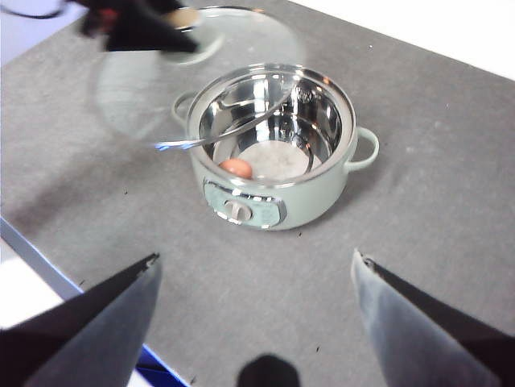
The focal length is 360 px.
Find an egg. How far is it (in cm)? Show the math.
Position in the image: (244, 169)
Opposite edges: (224, 161), (252, 172)
Apparent size = √((252 - 224)² + (172 - 161)²) = 30 px
Physical size ≈ 4.7 cm
Distance = focal length × physical size / apparent size = 360 × 4.7 / 30 = 56.4 cm
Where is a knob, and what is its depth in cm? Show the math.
Position in the image: (240, 213)
Opposite edges: (225, 205), (250, 218)
Apparent size = √((250 - 225)² + (218 - 205)²) = 28 px
Physical size ≈ 3.9 cm
Distance = focal length × physical size / apparent size = 360 × 3.9 / 28 = 50.1 cm
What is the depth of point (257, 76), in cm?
54.2
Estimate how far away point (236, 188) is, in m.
0.46
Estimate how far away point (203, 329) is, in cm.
48.9
